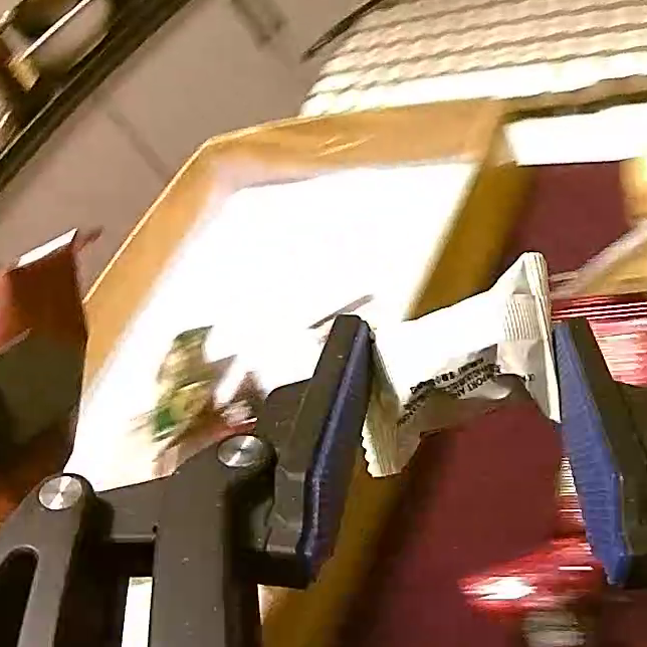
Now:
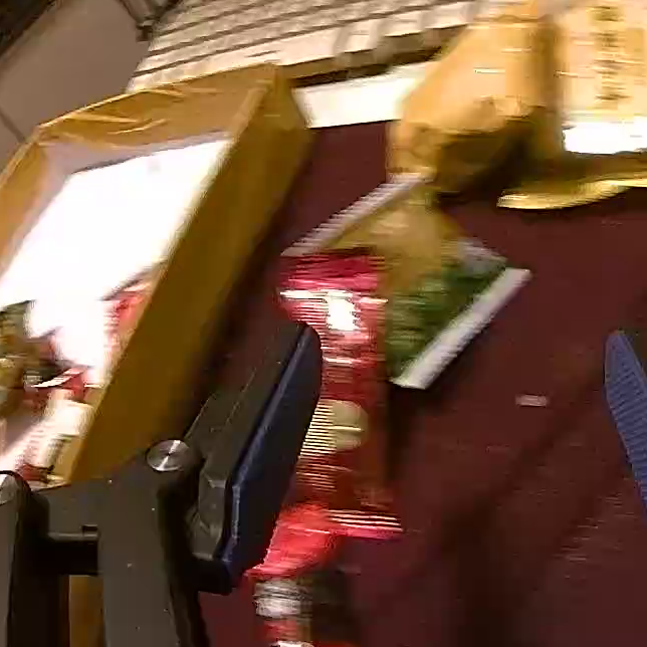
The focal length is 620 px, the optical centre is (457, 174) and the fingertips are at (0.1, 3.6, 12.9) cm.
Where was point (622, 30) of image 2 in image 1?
out of view
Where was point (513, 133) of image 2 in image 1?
out of view
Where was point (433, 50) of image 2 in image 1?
[646, 94]
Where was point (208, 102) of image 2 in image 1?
[408, 130]
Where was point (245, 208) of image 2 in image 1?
[478, 243]
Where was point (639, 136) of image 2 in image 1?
out of view
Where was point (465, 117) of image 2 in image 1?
out of view
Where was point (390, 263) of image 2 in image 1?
out of view
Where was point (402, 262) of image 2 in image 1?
out of view
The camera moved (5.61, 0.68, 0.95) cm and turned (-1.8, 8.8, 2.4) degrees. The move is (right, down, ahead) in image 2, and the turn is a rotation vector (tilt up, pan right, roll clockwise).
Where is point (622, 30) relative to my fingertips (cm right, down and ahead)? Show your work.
In image 1: out of view, so can't triangulate
Depth ≈ 21.3 cm
Right of the camera ≈ 5.9 cm
Down from the camera ≈ -5.2 cm
Offset = (right, down, depth) - fingertips = (5.9, -5.2, 21.3) - (0.1, 3.6, 12.9) = (5.8, -8.8, 8.4) cm
Would closing now pinch that exact spot? no
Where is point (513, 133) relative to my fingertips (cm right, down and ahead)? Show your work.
In image 1: out of view, so can't triangulate
Depth ≈ 20.0 cm
Right of the camera = (x - centre x) · depth / focal length = (513 - 457) · 20.0 / 620 = 1.8 cm
Down from the camera = (y - centre y) · depth / focal length = (133 - 174) · 20.0 / 620 = -1.3 cm
Offset = (right, down, depth) - fingertips = (1.8, -1.3, 20.0) - (0.1, 3.6, 12.9) = (1.7, -4.9, 7.1) cm
Would closing now pinch that exact spot? no
